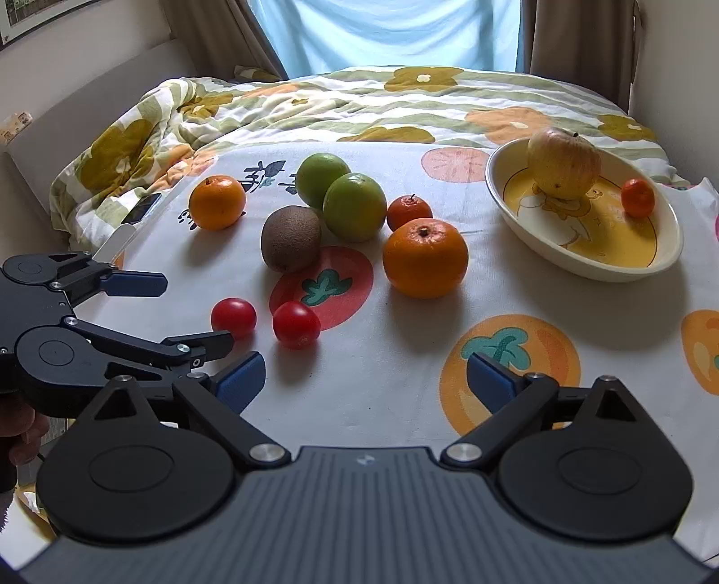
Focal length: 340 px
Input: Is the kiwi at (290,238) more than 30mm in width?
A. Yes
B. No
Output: A
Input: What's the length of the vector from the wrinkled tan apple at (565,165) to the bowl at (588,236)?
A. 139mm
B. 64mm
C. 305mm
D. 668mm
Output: B
